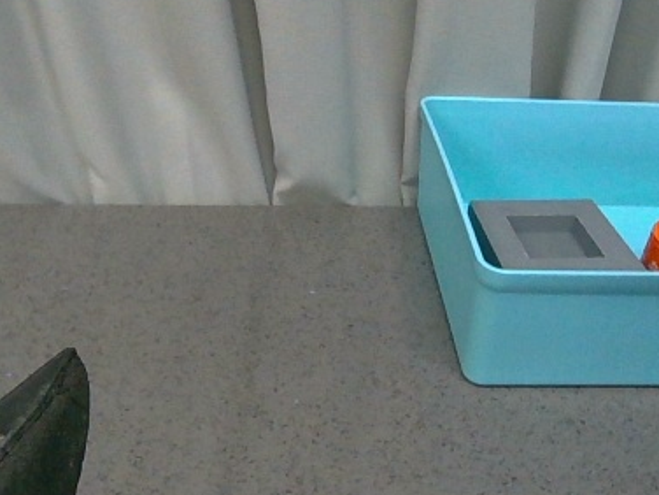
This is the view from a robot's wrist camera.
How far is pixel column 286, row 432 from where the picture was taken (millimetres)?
424 millimetres.
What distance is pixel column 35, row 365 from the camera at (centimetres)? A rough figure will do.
46 centimetres.
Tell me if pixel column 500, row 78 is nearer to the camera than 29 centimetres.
No.
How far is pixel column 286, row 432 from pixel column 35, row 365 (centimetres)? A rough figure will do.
18 centimetres.
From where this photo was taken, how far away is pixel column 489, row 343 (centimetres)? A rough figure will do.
44 centimetres.
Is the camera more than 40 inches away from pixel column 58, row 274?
No.
